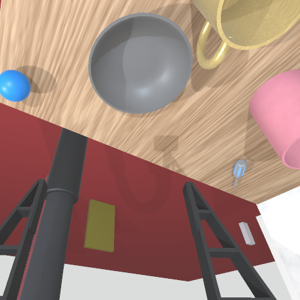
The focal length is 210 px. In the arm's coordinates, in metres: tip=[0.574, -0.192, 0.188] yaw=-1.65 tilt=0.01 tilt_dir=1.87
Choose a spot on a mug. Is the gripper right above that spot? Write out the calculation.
Mug: at (244, 24)
Going straight down, the gripper lands at: (119, 44)
Offset right in the image ≈ 0.121 m
Offset up in the image ≈ 0.042 m
Image right, in the arm's axes = (cos(yaw), sin(yaw)) = (cos(-1.65), sin(-1.65)) = (-0.079, -0.997)
Image up, in the arm's axes = (-sin(yaw), cos(yaw)) = (0.997, -0.079)
Move = offset right · image right + offset up · image up = 0.121 · (-0.079, -0.997) + 0.042 · (0.997, -0.079) = (0.032, -0.124) m
Goal = tip + move = (0.574, -0.192) + (0.032, -0.124) = (0.606, -0.316) m
Length of the move = √(0.032² + (-0.124)²) = 0.128 m
Lined up (within 0.02 m)? 0.128 ≥ 0.02, so no
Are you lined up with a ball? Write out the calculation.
Ball: at (13, 86)
Going straight down, the gripper lands at: (119, 44)
Offset right in the image ≈ -0.139 m
Offset up in the image ≈ -0.044 m
Image right, in the arm's axes = (cos(yaw), sin(yaw)) = (cos(-1.65), sin(-1.65)) = (-0.079, -0.997)
Image up, in the arm's axes = (-sin(yaw), cos(yaw)) = (0.997, -0.079)
Move = offset right · image right + offset up · image up = -0.139 · (-0.079, -0.997) + (-0.044) · (0.997, -0.079) = (-0.033, 0.142) m
Goal = tip + move = (0.574, -0.192) + (-0.033, 0.142) = (0.541, -0.050) m
Length of the move = √((-0.033)² + 0.142²) = 0.146 m
Lined up (within 0.02 m)? 0.146 ≥ 0.02, so no
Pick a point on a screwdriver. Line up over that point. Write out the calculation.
Screwdriver: at (239, 169)
Going straight down, the gripper lands at: (119, 44)
Offset right in the image ≈ 0.257 m
Offset up in the image ≈ -0.235 m
Image right, in the arm's axes = (cos(yaw), sin(yaw)) = (cos(-1.65), sin(-1.65)) = (-0.079, -0.997)
Image up, in the arm's axes = (-sin(yaw), cos(yaw)) = (0.997, -0.079)
Move = offset right · image right + offset up · image up = 0.257 · (-0.079, -0.997) + (-0.235) · (0.997, -0.079) = (-0.255, -0.238) m
Goal = tip + move = (0.574, -0.192) + (-0.255, -0.238) = (0.319, -0.430) m
Length of the move = √((-0.255)² + (-0.238)²) = 0.349 m
Lined up to begin with (within 0.02 m)? 0.349 ≥ 0.02, so no
